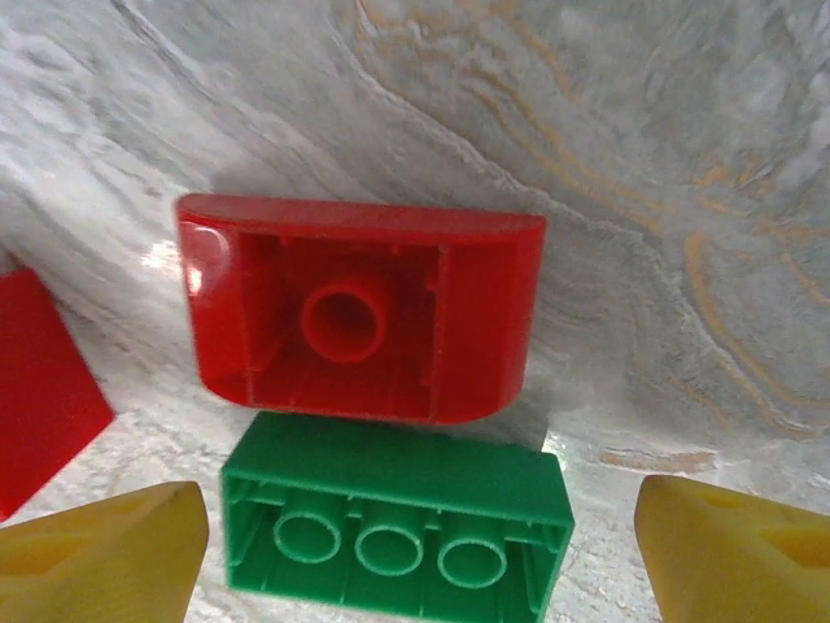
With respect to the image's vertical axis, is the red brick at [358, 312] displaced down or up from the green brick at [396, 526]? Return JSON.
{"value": "up"}
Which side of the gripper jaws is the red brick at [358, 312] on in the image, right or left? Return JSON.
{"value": "left"}
